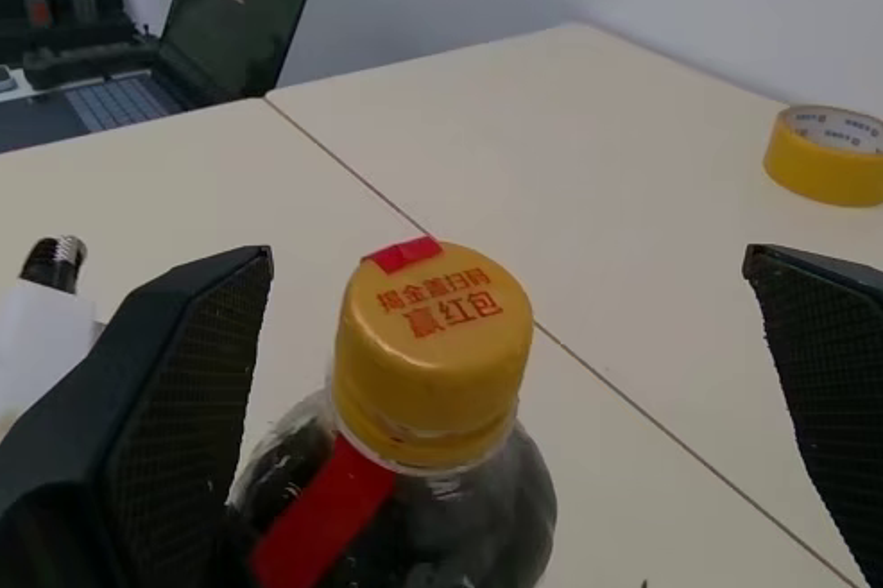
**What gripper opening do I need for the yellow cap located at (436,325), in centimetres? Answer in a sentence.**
The estimated width of the yellow cap located at (436,325) is 2.7 centimetres.

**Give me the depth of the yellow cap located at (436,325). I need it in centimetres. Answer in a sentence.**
The distance between the lens and the yellow cap located at (436,325) is 9.9 centimetres.

